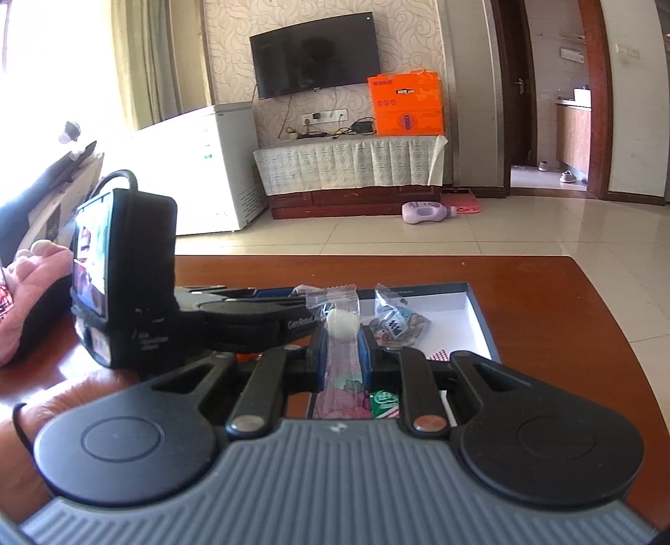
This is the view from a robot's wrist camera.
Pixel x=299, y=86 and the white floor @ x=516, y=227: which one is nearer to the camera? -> the white floor @ x=516, y=227
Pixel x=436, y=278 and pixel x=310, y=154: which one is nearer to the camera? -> pixel x=436, y=278
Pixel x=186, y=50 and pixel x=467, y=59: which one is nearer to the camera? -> pixel x=467, y=59
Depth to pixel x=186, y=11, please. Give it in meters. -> 1.91 m
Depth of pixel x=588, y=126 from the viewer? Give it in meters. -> 2.10 m
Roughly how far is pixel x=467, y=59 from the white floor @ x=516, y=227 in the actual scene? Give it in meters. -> 1.23 m
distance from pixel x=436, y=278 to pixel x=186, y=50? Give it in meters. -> 2.96 m
